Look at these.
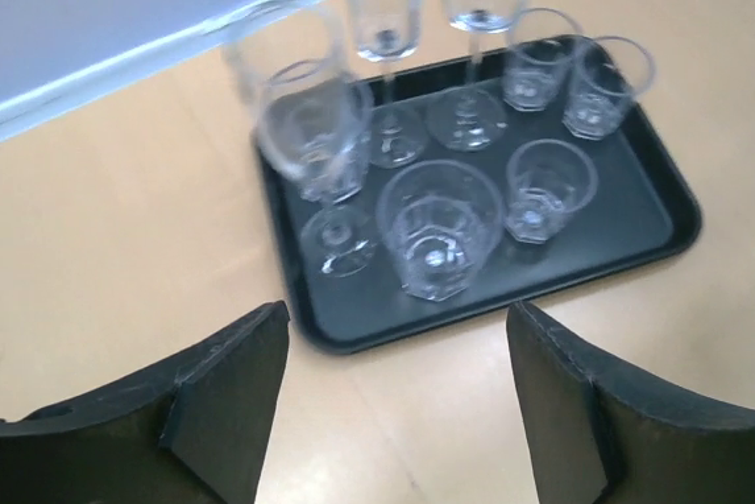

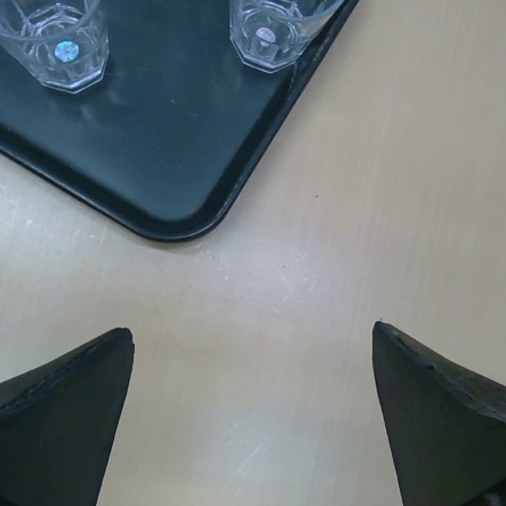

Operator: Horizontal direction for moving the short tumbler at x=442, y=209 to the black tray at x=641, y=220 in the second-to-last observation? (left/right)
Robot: right
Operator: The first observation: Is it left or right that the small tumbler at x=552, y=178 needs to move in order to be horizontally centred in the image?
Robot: left
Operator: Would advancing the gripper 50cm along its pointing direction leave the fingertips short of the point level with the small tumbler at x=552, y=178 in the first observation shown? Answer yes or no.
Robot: no
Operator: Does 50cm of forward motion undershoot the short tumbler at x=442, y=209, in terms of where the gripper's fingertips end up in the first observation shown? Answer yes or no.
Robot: no
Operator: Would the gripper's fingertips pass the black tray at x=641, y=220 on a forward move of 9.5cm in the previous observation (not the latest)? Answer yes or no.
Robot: no
